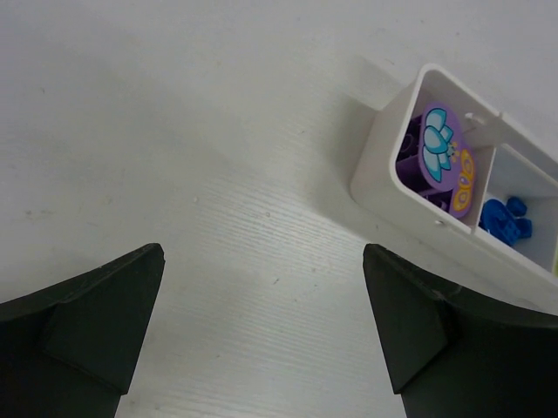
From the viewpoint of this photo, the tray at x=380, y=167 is 209 mm away.
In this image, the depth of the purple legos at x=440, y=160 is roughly 217 mm.
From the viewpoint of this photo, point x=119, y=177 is 200 mm away.
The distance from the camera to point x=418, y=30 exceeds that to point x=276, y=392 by 96 mm.
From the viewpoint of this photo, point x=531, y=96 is 359 mm away.
